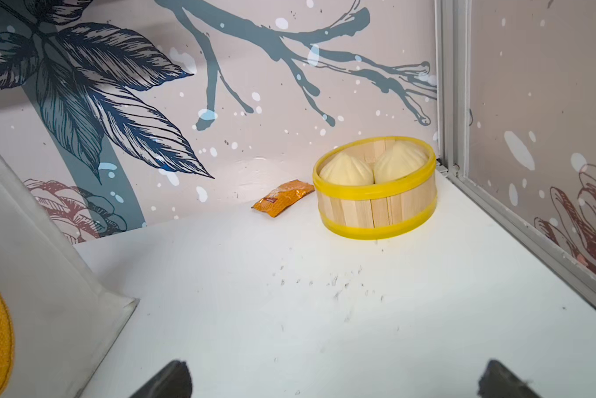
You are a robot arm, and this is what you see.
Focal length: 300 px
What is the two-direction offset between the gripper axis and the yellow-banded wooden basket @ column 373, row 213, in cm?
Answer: Shift 4.8 cm to the right and 7.4 cm down.
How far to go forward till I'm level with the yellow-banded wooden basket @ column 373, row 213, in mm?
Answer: 245 mm forward.
